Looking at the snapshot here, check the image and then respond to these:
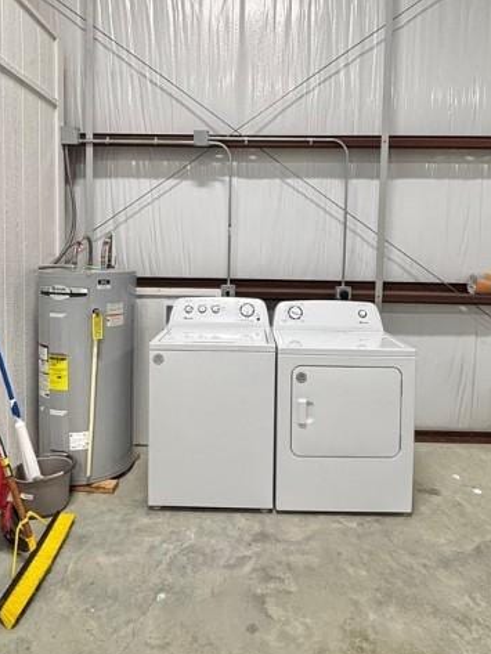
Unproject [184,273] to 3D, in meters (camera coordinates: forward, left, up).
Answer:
(2.91, 0.40, 0.37)

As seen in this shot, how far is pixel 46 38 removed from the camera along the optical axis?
2412mm

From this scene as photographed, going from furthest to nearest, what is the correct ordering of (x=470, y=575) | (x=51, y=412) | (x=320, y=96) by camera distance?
1. (x=320, y=96)
2. (x=51, y=412)
3. (x=470, y=575)

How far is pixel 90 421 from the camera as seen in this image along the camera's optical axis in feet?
7.51

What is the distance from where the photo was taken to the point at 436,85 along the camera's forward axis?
2.67m

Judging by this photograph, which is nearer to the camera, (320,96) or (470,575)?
(470,575)

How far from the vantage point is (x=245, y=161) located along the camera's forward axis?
9.04 ft

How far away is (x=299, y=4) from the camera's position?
257cm

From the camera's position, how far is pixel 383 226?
275 centimetres

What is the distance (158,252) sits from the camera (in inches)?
113

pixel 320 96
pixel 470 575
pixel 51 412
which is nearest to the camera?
pixel 470 575

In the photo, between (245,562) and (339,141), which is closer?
(245,562)

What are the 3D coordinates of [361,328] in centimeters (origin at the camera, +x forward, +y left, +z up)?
(251, -63, 1)

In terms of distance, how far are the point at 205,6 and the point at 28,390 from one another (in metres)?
2.49

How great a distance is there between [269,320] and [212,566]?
127 cm

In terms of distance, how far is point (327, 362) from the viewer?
2.06m

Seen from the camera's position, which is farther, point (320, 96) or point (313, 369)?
point (320, 96)

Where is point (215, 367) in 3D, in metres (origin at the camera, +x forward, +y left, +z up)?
(2.06, 0.14, -0.16)

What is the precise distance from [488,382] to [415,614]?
174cm

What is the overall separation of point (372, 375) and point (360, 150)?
148 centimetres

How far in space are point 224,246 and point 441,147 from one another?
4.71 feet

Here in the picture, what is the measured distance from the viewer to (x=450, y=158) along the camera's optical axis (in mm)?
2752

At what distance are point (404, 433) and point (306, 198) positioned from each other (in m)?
1.50
